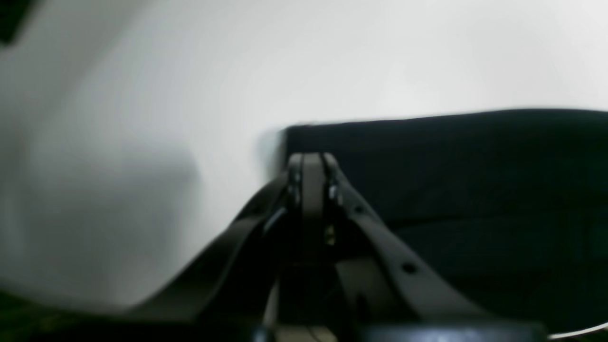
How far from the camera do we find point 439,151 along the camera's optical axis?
7.55 inches

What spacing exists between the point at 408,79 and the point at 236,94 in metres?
0.147

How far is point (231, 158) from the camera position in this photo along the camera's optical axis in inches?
8.76

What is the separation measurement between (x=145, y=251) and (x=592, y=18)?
1.359 feet

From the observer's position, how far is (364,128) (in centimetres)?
20.1

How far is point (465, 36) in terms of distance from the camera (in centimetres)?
20.7

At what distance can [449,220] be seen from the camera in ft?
0.612

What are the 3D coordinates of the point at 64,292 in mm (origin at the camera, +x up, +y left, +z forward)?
(-106, 218, 225)

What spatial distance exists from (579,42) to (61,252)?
0.471 metres

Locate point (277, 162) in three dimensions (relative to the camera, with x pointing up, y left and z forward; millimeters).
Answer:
(10, 26, 216)

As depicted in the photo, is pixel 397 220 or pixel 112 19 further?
pixel 112 19

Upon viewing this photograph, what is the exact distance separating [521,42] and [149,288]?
36.3 cm

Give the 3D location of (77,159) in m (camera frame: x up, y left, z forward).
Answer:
(0.013, 0.219, 0.241)

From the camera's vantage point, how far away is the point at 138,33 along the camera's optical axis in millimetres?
252

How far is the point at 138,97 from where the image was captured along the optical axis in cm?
24.3

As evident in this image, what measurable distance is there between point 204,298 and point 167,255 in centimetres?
19.8

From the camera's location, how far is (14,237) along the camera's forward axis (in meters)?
0.238

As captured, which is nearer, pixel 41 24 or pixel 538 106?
pixel 538 106

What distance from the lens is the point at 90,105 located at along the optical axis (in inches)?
9.74

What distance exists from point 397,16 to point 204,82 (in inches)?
7.08
